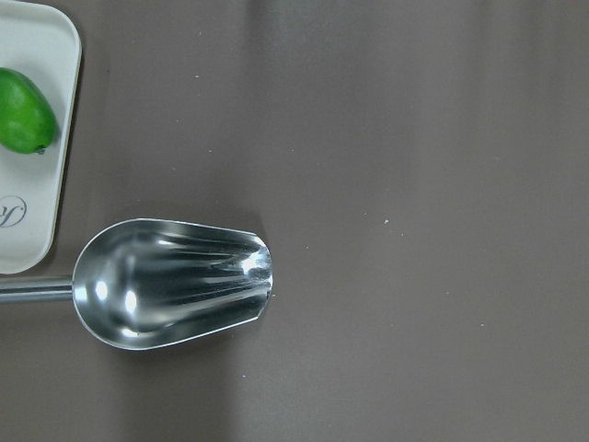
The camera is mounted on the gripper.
Can you tell how far point [394, 115] is from the camera, in cm? Tell me briefly.
36.4 centimetres, roughly.
camera to point [553, 209] distance pls
(in cm) Tell me briefly.
Depth: 36.7 centimetres.
Can you tell how far point [377, 208] is from the camera, in cm? Tell me briefly.
Roughly 36.2 centimetres.
Report the point-to-point distance between point [570, 414] and point [377, 208]. (in cm) Tell me briefly.
Around 24.3 centimetres, point to point.
Estimate the distance between the camera and point [429, 284]. (in cm) Answer in a sentence.
Its depth is about 36.3 centimetres.
